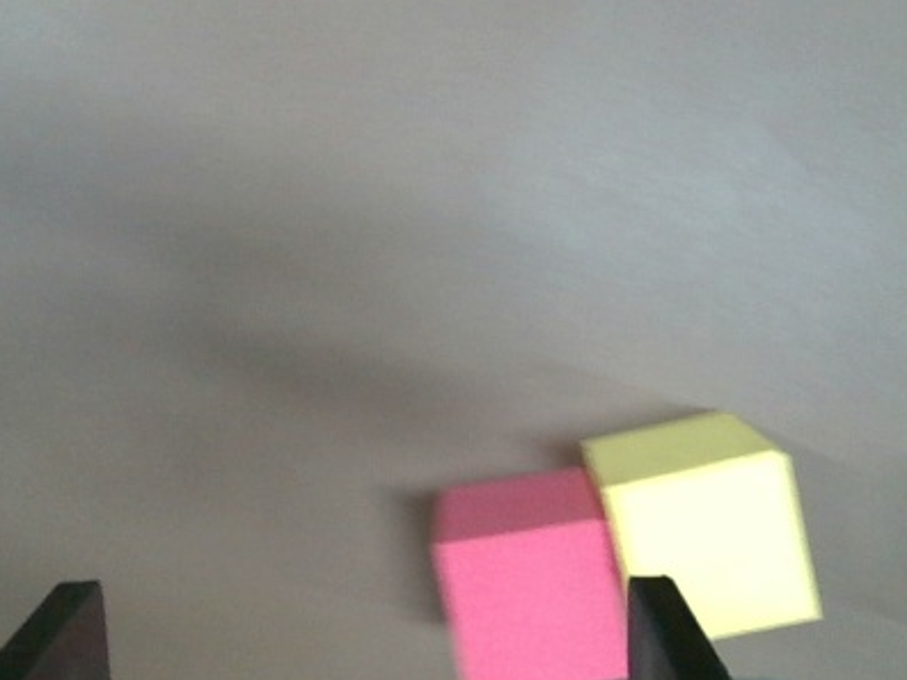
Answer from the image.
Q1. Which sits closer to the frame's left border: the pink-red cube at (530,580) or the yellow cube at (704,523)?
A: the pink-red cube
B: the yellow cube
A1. A

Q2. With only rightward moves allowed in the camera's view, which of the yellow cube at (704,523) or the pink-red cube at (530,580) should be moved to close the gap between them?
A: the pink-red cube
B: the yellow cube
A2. A

